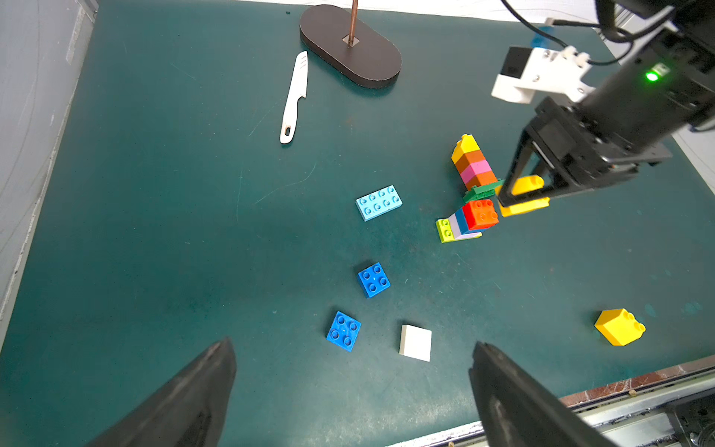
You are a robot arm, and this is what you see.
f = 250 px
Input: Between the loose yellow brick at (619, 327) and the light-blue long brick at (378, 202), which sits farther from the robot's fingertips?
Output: The loose yellow brick
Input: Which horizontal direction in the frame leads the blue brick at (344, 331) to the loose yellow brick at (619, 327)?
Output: Right
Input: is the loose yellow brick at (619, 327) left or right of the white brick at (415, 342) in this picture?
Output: Right
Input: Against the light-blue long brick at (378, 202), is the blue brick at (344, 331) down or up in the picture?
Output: Down
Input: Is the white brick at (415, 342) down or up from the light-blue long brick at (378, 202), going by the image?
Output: Down
